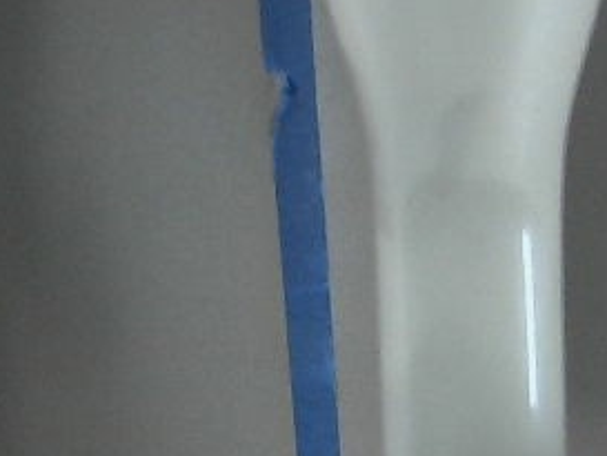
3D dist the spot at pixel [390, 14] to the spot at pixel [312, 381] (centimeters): 13.9
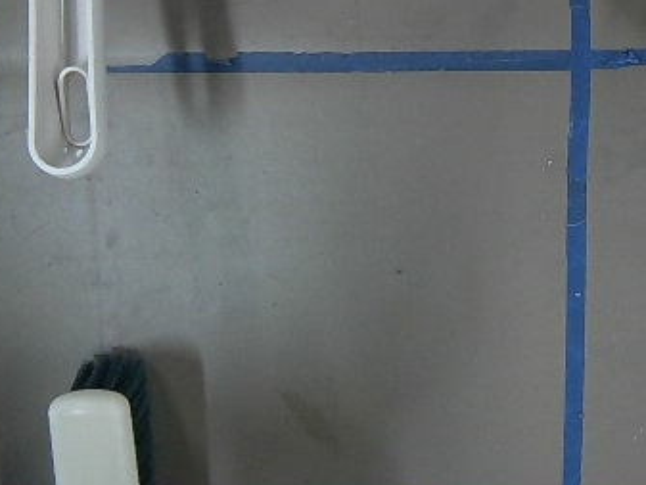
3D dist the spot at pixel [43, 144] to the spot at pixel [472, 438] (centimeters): 25.8
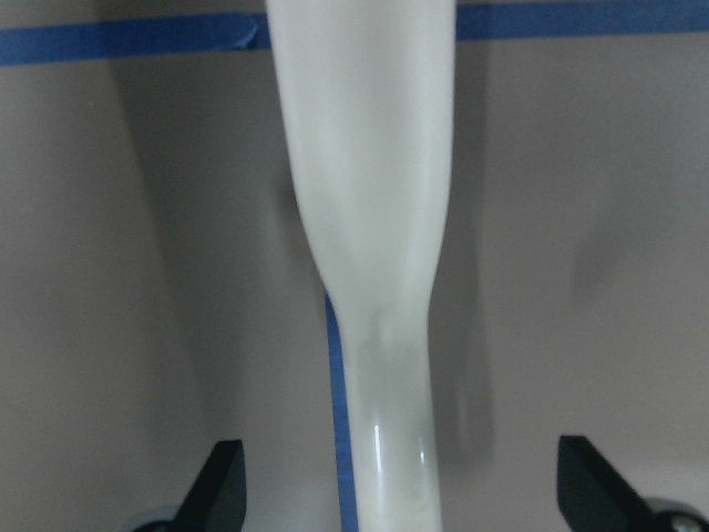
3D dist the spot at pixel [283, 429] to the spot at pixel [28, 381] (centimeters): 10.2
